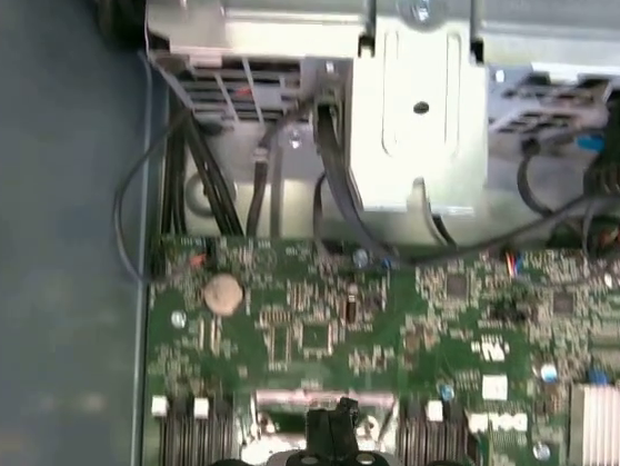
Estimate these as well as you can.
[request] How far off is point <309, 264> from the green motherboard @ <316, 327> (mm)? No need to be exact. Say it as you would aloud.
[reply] thirty-four millimetres
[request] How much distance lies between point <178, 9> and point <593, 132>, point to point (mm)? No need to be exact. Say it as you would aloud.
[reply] two hundred five millimetres
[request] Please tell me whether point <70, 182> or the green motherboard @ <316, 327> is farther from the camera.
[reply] the green motherboard @ <316, 327>
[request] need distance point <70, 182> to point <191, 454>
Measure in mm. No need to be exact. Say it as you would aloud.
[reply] one hundred fifty-two millimetres
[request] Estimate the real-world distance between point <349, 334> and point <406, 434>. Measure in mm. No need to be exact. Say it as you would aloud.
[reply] sixty millimetres
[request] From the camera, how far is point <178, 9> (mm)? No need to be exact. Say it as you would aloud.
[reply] one hundred fifty-six millimetres
